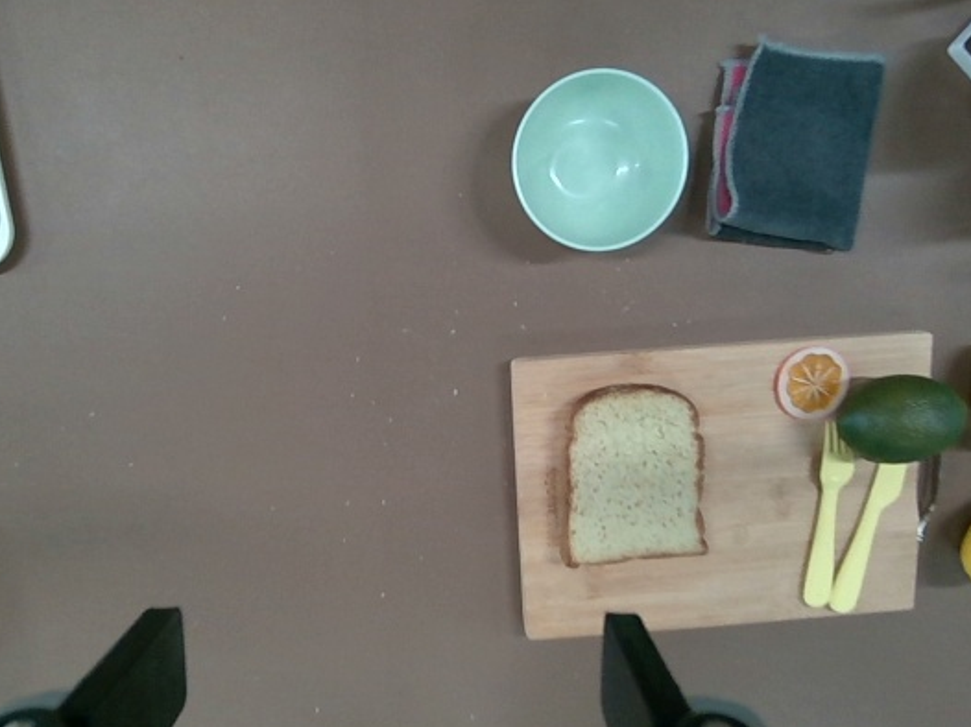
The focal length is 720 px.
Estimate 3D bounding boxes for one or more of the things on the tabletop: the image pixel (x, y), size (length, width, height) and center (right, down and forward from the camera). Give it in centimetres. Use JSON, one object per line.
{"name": "dark green cloth", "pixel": [798, 150], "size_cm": [14.1, 10.7, 3.5], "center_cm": [22.9, -15.7, 53.3]}
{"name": "mint green bowl", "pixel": [600, 157], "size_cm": [11.8, 11.5, 5.0], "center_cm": [7.8, -14.3, 51.8]}

